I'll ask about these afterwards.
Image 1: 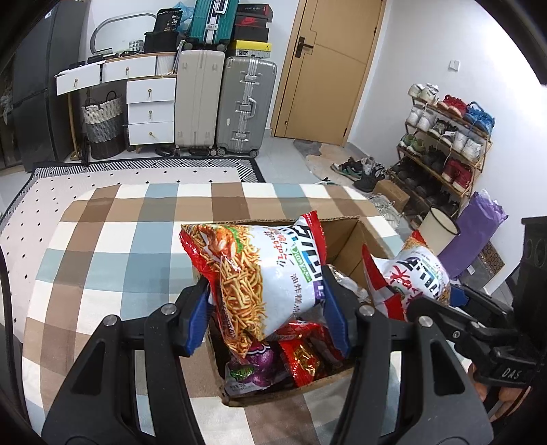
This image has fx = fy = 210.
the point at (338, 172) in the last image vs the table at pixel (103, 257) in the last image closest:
the table at pixel (103, 257) in the last image
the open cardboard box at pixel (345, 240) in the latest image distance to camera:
0.34 meters
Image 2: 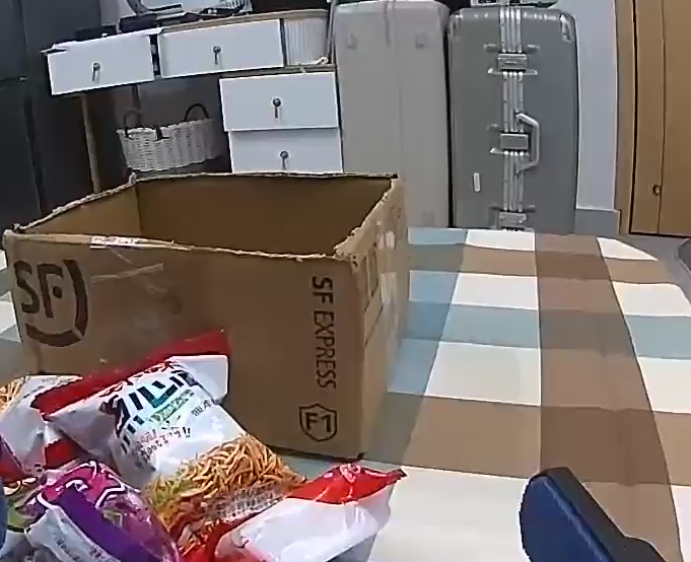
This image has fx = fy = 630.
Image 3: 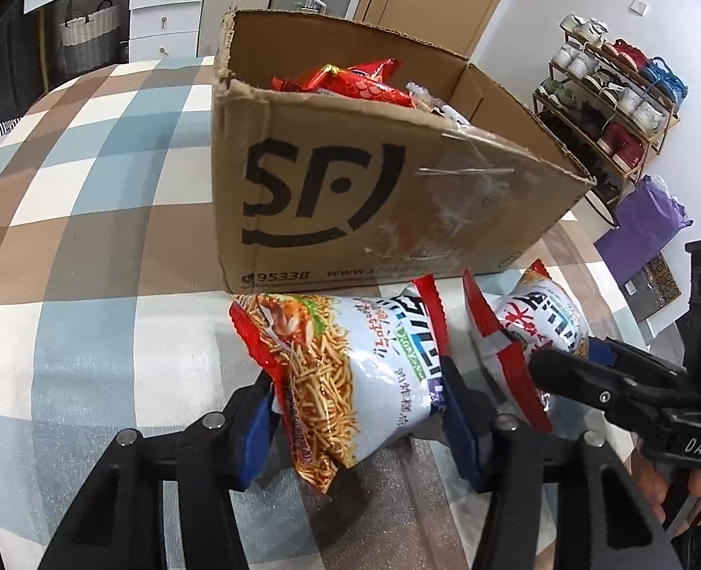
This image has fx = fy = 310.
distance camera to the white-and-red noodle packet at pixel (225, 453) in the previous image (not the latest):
0.27 meters
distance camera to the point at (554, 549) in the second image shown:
0.10 meters
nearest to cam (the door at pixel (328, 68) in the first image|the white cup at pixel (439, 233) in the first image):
the white cup
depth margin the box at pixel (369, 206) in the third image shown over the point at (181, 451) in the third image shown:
0.08 meters
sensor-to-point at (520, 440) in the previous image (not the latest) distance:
0.36 meters
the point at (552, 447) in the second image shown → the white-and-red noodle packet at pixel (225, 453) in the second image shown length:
0.20 meters
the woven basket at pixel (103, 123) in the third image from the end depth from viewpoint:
1.42 meters
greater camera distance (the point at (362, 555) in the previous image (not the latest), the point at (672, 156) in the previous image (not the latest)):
the point at (672, 156) in the previous image (not the latest)
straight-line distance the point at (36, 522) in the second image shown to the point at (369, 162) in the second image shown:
2.14 meters
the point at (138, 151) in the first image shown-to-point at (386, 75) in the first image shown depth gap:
0.43 meters
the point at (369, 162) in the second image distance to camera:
2.26 meters
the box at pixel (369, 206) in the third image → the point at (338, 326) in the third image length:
0.07 meters
